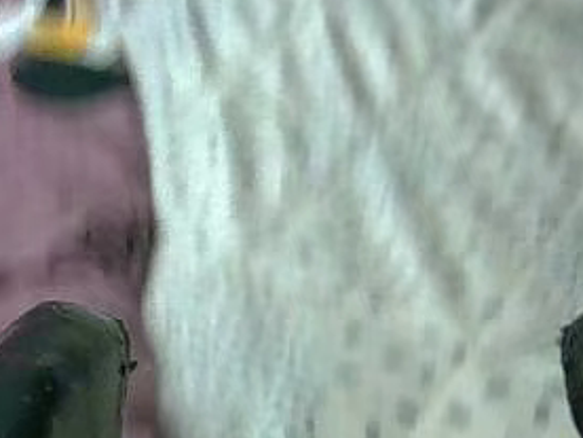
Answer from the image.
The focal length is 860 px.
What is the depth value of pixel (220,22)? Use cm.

47.7 centimeters

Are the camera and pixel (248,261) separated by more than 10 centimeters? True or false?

true

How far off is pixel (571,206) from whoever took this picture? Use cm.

32.9 centimeters

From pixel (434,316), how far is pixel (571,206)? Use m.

0.079 meters

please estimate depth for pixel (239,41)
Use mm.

460 millimeters

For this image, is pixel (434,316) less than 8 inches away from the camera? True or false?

false

